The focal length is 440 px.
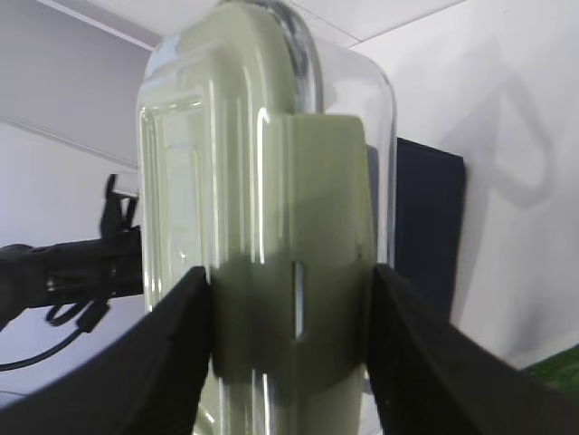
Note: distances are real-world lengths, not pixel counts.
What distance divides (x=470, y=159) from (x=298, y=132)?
1.363 ft

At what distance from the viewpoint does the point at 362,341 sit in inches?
4.22

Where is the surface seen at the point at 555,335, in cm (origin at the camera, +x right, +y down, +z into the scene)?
(18.8, 9.6, 32.0)

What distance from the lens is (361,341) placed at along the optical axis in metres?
0.11

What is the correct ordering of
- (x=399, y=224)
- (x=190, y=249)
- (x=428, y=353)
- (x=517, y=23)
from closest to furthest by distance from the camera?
(x=428, y=353) → (x=190, y=249) → (x=399, y=224) → (x=517, y=23)

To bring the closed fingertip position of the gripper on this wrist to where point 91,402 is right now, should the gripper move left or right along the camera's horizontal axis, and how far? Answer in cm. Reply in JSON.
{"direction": "left", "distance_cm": 2.7}

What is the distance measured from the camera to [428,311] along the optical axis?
92mm

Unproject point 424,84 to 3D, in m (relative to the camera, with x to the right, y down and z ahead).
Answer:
(0.178, -0.155, 0.597)

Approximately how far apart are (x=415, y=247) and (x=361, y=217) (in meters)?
0.29

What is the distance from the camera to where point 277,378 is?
0.10 metres

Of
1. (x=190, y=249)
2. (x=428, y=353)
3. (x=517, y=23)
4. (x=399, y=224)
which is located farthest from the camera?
(x=517, y=23)

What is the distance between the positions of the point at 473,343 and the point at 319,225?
0.120 feet

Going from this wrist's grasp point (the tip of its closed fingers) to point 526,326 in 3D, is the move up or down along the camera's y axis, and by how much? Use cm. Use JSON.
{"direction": "down", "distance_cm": 7.1}

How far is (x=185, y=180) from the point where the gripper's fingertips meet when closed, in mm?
43

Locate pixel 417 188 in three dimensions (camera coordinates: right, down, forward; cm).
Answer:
(11.3, -1.1, 39.8)

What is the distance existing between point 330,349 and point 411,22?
0.70 meters

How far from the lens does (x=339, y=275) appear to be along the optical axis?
0.322 ft

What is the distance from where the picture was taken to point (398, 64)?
26.90 inches

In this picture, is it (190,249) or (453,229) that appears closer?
(190,249)

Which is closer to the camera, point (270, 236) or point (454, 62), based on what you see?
point (270, 236)

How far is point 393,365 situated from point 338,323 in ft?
0.05

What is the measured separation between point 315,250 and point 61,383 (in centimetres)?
5.1

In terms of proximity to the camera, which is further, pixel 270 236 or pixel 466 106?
pixel 466 106

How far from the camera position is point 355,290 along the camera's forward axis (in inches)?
4.00

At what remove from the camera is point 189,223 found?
126mm

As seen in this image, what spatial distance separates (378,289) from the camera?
10.2 centimetres

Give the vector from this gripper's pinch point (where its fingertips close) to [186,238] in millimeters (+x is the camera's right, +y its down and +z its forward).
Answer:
(-29, -14, 8)
